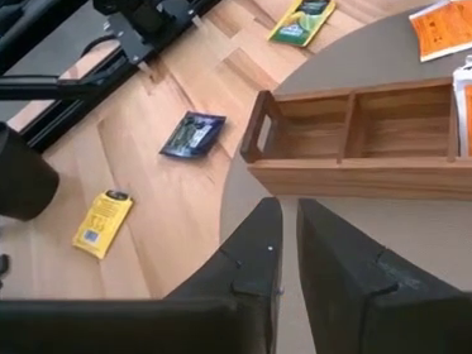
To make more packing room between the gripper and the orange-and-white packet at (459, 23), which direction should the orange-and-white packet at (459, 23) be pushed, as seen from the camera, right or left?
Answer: Right.
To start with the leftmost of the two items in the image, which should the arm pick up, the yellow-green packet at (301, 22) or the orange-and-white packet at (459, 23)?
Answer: The yellow-green packet.
